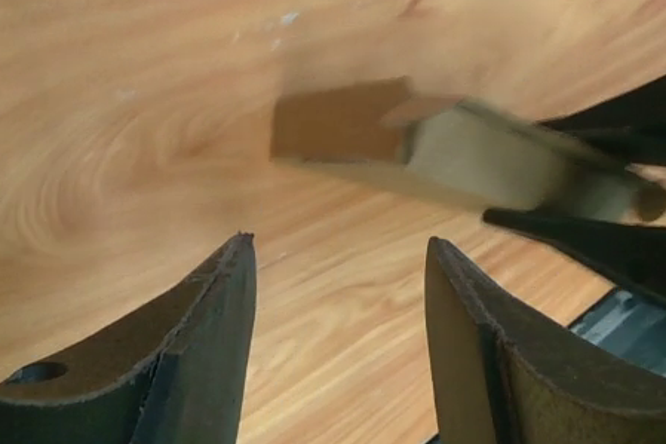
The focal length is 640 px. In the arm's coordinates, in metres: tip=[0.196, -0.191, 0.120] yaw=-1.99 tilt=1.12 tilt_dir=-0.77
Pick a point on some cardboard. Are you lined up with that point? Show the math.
Cardboard: at (445, 152)
Spot straight below the gripper: (168, 246)
Error right in the image: about 0.059 m
Error up in the image: about 0.031 m
Image right, in the arm's axes = (cos(yaw), sin(yaw)) = (cos(-1.99), sin(-1.99)) = (-0.407, -0.913)
Image up, in the arm's axes = (-sin(yaw), cos(yaw)) = (0.913, -0.407)
Move = error right * image right + error up * image up = 0.059 * (-0.407, -0.913) + 0.031 * (0.913, -0.407) = (0.004, -0.066) m
New position = tip + move = (0.196, -0.191) + (0.004, -0.066) = (0.200, -0.257) m
Length of the move = sqrt(0.004^2 + (-0.066)^2) = 0.066 m
Lined up (within 0.02 m)? 0.066 >= 0.02, so no
